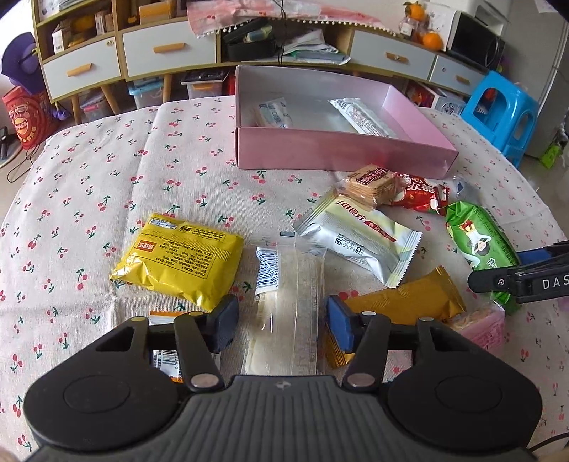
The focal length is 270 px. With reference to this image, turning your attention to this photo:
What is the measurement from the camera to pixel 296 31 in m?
0.870

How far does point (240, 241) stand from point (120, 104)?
1.182 meters

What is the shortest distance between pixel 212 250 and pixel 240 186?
0.267 ft

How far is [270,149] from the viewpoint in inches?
8.91

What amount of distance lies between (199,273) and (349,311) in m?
0.090

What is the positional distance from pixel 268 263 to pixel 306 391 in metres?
0.111

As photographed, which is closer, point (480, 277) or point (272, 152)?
point (480, 277)

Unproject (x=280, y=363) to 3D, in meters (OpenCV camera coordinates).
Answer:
(-0.001, 0.065, 0.131)

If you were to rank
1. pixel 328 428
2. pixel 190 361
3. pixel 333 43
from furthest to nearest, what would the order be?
pixel 333 43 → pixel 190 361 → pixel 328 428

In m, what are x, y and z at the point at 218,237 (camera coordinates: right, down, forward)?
(-0.042, -0.003, 0.173)

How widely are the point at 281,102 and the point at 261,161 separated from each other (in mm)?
119

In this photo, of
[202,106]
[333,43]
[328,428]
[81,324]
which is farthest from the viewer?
[333,43]

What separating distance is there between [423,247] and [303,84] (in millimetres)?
295

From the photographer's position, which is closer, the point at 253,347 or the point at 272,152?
the point at 253,347

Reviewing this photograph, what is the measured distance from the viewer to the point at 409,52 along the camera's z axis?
890 mm

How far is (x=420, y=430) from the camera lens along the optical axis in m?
0.040

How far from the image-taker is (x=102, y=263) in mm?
170

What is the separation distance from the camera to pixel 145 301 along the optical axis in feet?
0.518

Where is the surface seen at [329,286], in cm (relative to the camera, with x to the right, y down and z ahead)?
(3.2, 3.1, 17.7)

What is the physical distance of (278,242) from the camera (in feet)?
0.621

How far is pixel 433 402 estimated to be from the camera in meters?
0.047

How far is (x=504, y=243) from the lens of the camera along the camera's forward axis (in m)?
0.163

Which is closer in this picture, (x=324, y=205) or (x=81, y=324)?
(x=81, y=324)
